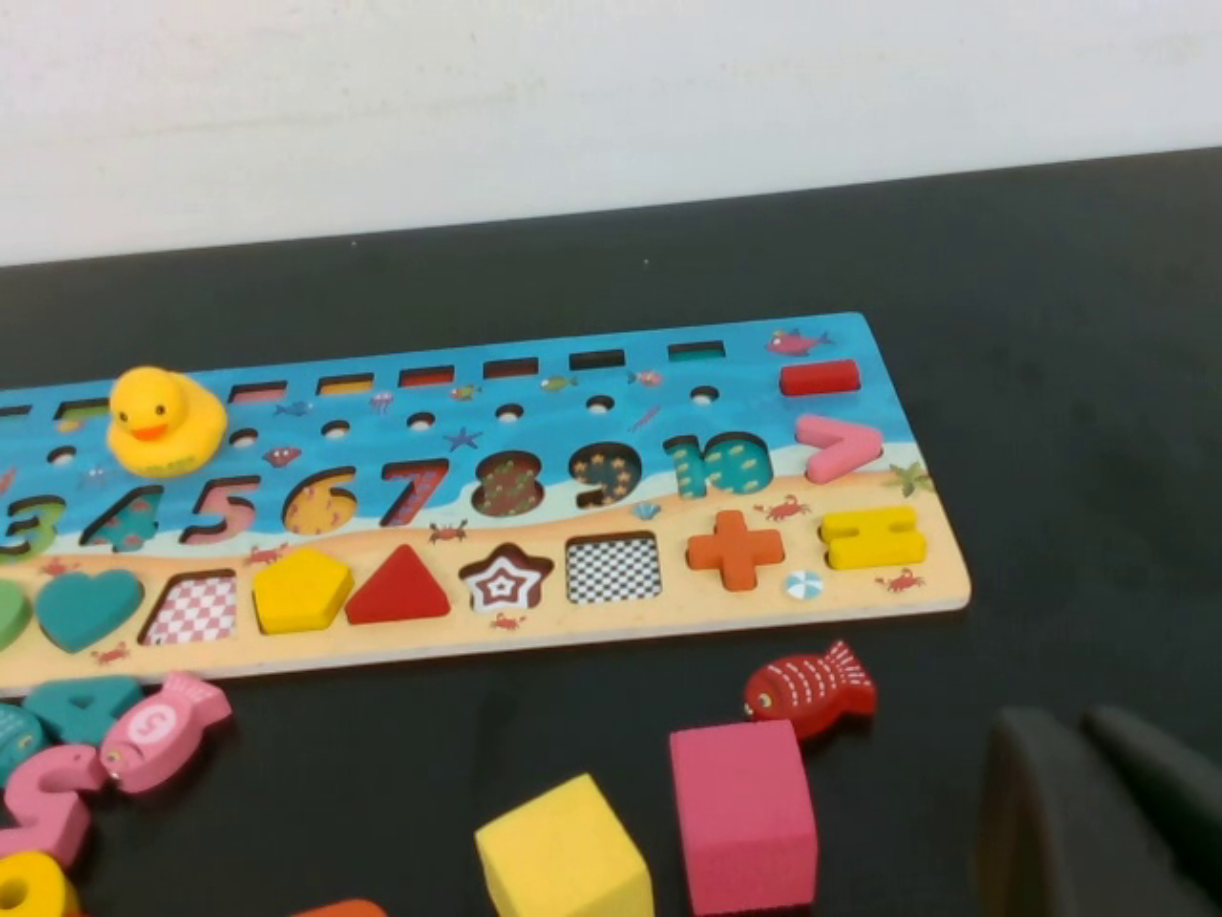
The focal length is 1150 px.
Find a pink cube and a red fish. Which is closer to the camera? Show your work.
Pink cube: pixel (743, 816), depth ~ 33.6 cm
Red fish: pixel (812, 690), depth ~ 40.4 cm
Compare the depths: 33.6 < 40.4
Answer: pink cube
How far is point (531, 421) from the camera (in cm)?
53.0
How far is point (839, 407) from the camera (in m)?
0.524
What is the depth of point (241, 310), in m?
0.609
